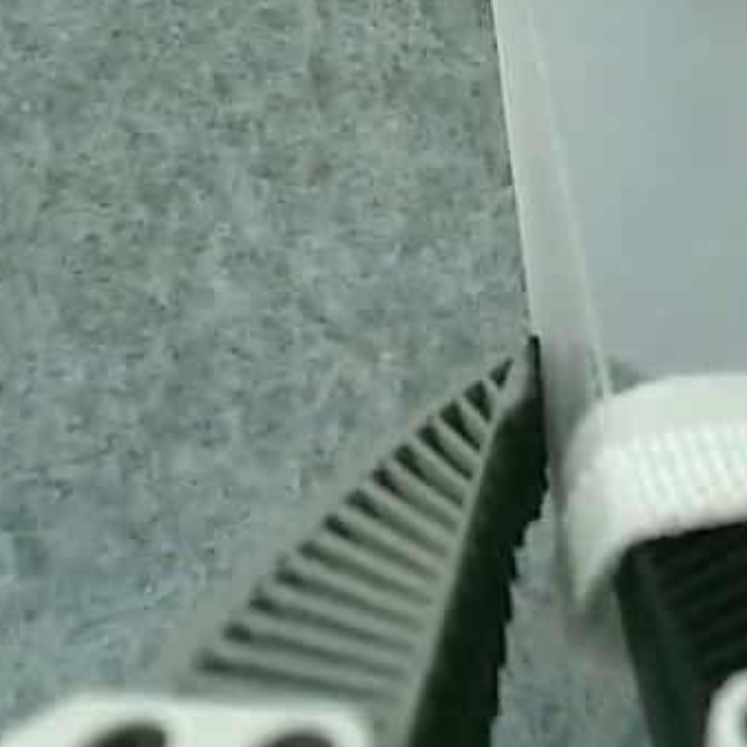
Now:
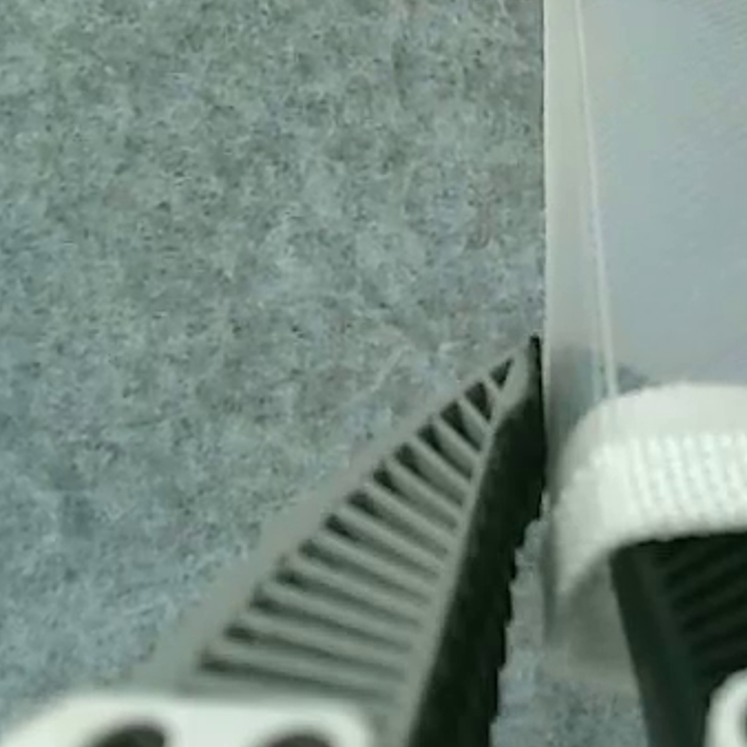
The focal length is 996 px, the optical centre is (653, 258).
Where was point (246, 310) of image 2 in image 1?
[184, 335]
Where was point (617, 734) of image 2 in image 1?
[593, 730]
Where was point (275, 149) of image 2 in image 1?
[199, 172]
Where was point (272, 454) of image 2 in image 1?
[223, 477]
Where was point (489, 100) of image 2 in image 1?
[411, 105]
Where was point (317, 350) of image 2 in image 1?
[258, 370]
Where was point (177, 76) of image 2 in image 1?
[94, 106]
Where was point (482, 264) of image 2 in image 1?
[418, 270]
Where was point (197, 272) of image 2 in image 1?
[131, 302]
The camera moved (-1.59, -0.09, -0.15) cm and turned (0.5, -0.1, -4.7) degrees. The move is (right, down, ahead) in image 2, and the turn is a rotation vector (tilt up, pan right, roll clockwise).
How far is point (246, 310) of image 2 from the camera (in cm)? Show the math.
Same point in image 1: (184, 335)
Lens distortion: small
With the camera's turn undone = (184, 335) rotated by (-0.5, 0.1, 4.7) degrees = (181, 305)
Shift in x = 181 - 246 = -65 px
Pixels from centre = 181 - 653 = -472 px
Depth = (focal length * move right - pixels from centre * move ahead) / shift = (996 * (-1.59) - (-472) * (-0.15)) / (-65) = (-1583.64 - 70.8) / (-65) = -1654.44 / (-65) = 25.5 cm
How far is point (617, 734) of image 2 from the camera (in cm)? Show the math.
Same point in image 1: (593, 730)
Lens distortion: small
With the camera's turn undone = (593, 730) rotated by (-0.5, 0.1, 4.7) degrees = (556, 734)
Shift in x = 556 - 617 = -61 px
Pixels from centre = 556 - 653 = -97 px
Depth = (focal length * move right - pixels from centre * move ahead) / shift = (996 * (-1.59) - (-97) * (-0.15)) / (-61) = (-1583.64 - 14.55) / (-61) = -1598.19 / (-61) = 26.2 cm
